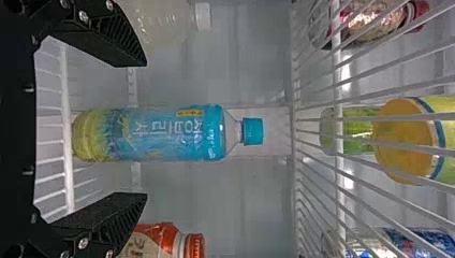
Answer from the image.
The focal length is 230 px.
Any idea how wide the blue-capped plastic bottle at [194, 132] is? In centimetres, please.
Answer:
5.1 centimetres
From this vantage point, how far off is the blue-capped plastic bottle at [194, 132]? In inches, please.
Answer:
9.2 inches
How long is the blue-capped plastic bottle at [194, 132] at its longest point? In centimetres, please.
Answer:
20.3 centimetres
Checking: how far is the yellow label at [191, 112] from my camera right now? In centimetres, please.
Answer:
24.3 centimetres
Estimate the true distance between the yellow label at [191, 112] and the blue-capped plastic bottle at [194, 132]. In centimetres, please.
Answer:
2.4 centimetres
